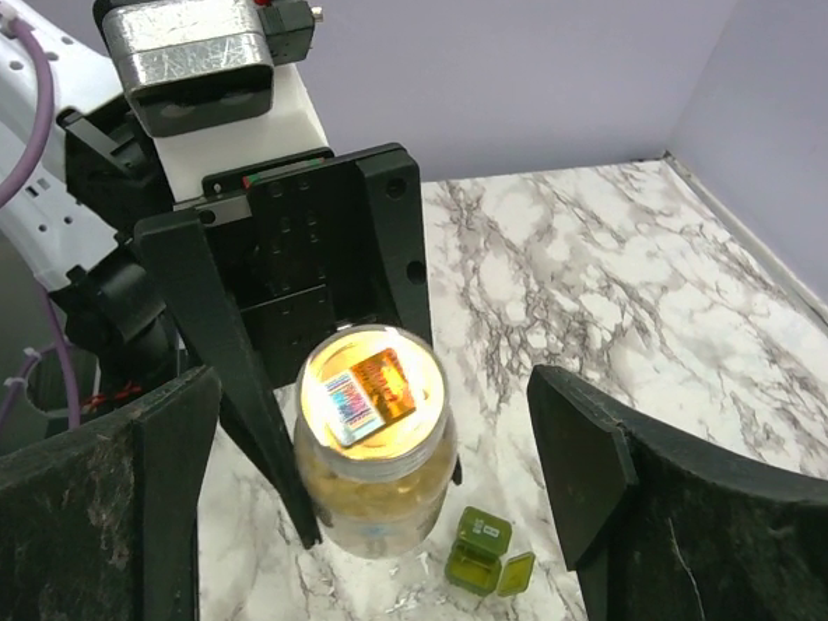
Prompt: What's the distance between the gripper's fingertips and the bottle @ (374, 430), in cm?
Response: My estimate: 1.8 cm.

